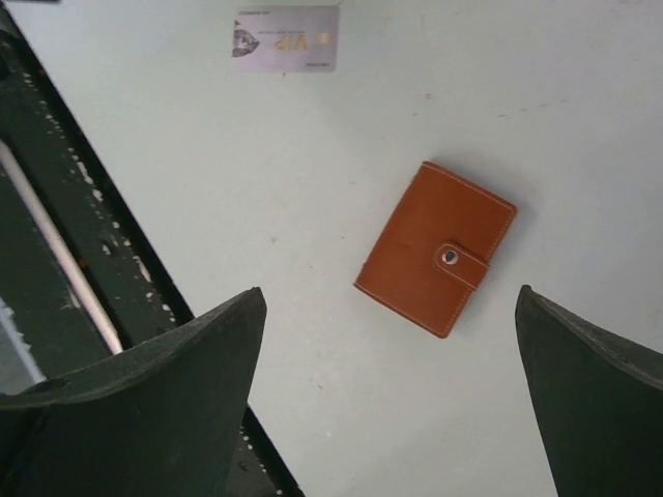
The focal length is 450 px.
### left or right: which way does the card holder located at (427, 264) go to reach the whitish VIP credit card?
Left

### On screen, must the whitish VIP credit card move down or up to reach the card holder located at (427, 264)?
Down

### Does moving the gripper forward 0.4 meters result in the fingertips stopping short of the whitish VIP credit card?
No

